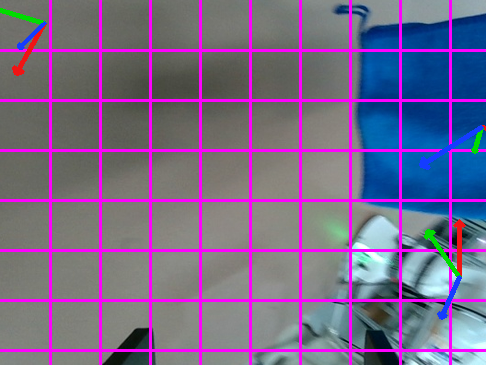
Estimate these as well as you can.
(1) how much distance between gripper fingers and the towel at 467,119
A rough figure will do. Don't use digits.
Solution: twenty-seven centimetres
